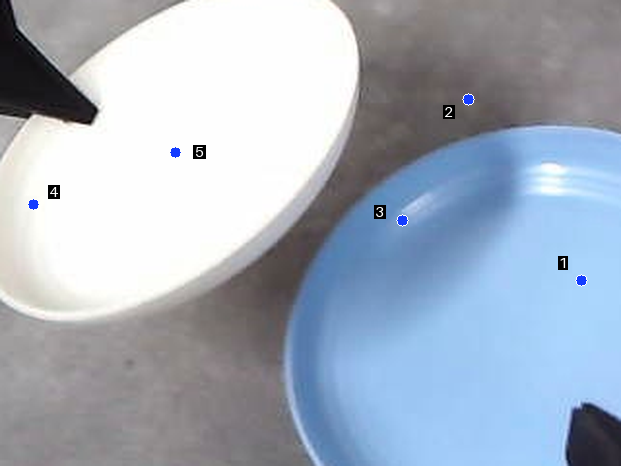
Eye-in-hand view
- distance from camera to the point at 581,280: 0.391 metres
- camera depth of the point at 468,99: 0.480 metres
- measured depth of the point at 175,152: 0.427 metres
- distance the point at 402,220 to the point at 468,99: 0.089 metres
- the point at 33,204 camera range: 0.427 metres
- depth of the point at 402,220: 0.435 metres
